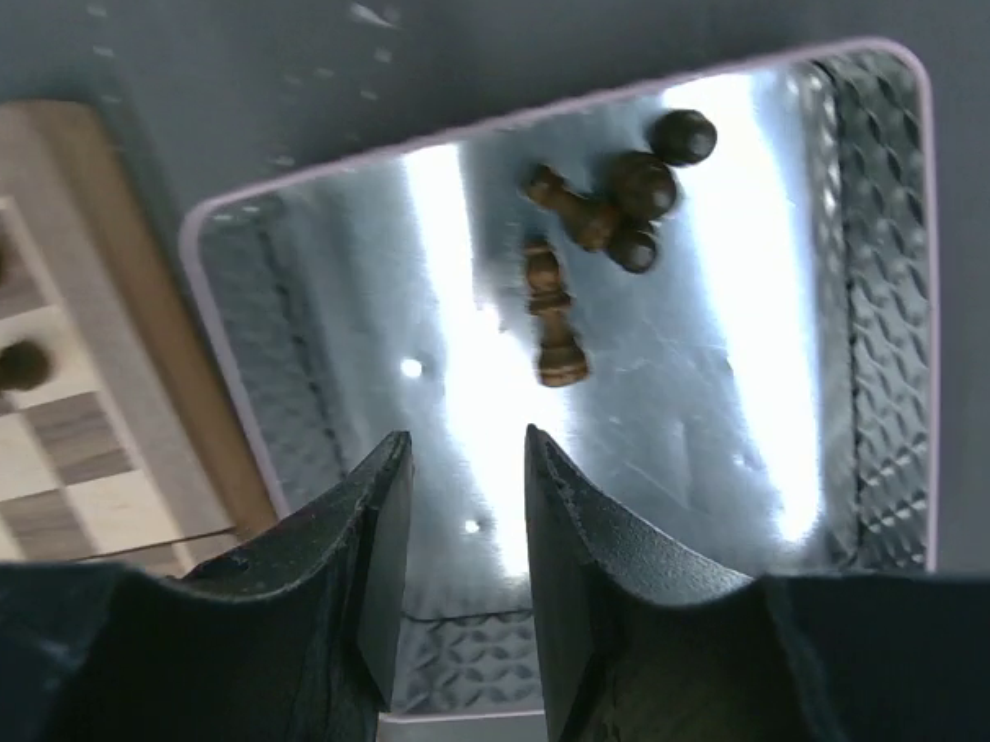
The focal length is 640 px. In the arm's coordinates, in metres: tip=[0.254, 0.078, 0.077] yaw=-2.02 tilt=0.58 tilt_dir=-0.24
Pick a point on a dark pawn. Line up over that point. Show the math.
Dark pawn: at (683, 138)
Where the gripper would land: (497, 357)
Gap right in the image ≈ 0.048 m
Gap up in the image ≈ 0.069 m
Image right, in the arm's axes = (cos(yaw), sin(yaw)) = (cos(-2.02), sin(-2.02)) = (-0.434, -0.901)
Image up, in the arm's axes = (-sin(yaw), cos(yaw)) = (0.901, -0.434)
Move = gap right × image right + gap up × image up = 0.048 × (-0.434, -0.901) + 0.069 × (0.901, -0.434) = (0.041, -0.073) m
New position = tip + move = (0.254, 0.078) + (0.041, -0.073) = (0.295, 0.005) m
Distance to move = √(0.041² + (-0.073)²) = 0.084 m
Lined up already (within 0.02 m)? 0.084 ≥ 0.02, so no
